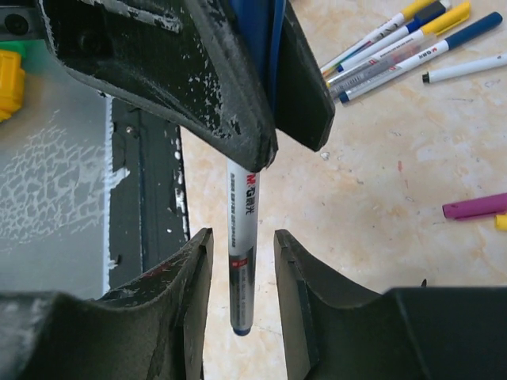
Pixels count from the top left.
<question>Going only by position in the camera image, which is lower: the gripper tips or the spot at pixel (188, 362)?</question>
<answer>The spot at pixel (188, 362) is lower in the camera image.</answer>
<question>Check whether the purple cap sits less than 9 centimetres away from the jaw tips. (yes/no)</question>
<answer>no</answer>
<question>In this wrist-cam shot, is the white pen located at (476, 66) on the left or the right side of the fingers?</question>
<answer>Easy: right.</answer>
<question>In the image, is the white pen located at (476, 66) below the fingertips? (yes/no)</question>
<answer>No.</answer>
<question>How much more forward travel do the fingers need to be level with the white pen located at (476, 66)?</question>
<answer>About 16.2 centimetres.</answer>
